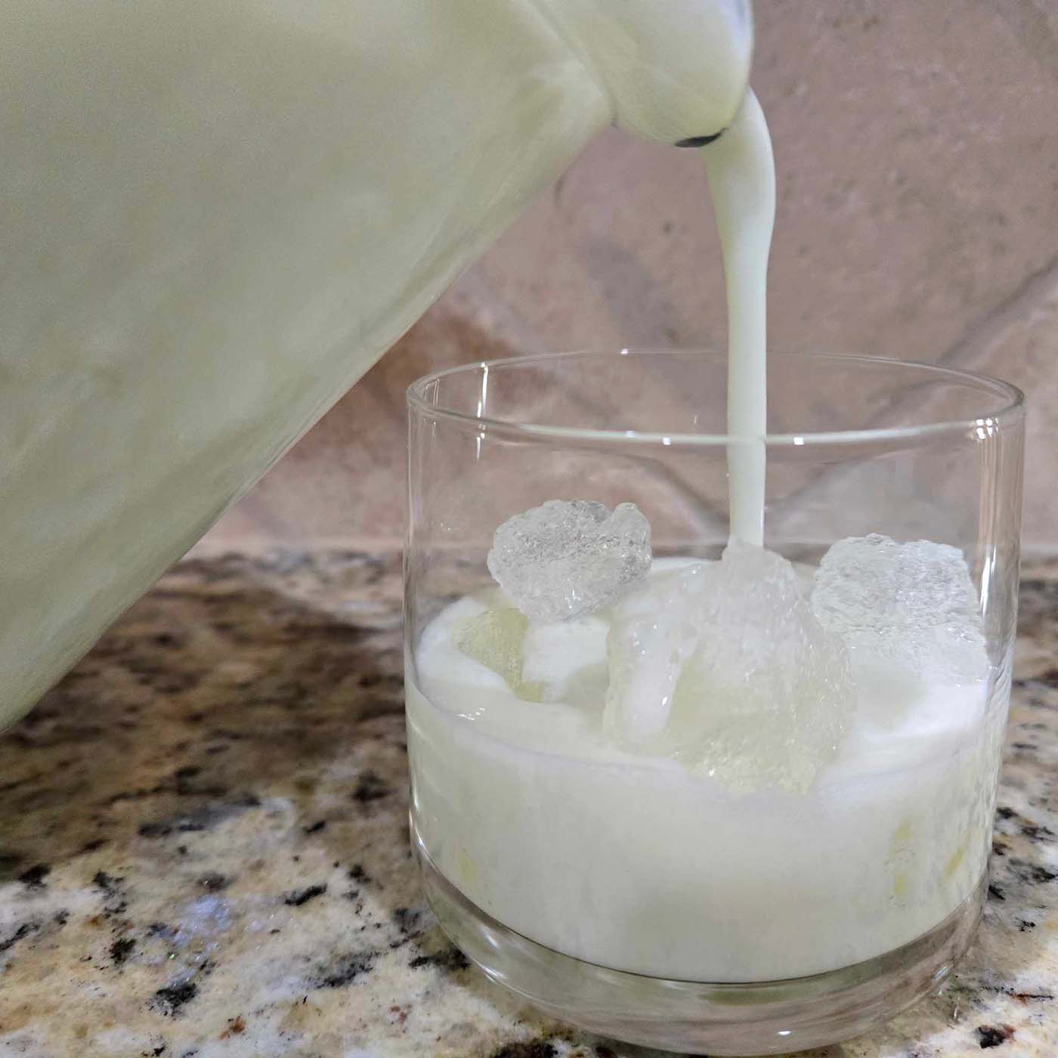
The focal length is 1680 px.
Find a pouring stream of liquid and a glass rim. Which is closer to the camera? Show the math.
Pouring stream of liquid: pixel (746, 299), depth ≈ 27.0 cm
Glass rim: pixel (656, 437), depth ≈ 20.5 cm
Depths: 20.5 < 27.0
Answer: glass rim
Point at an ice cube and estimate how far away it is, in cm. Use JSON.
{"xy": [729, 673], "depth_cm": 20.9}
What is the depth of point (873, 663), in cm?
22.6
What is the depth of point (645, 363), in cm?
27.9
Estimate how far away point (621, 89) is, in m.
0.226
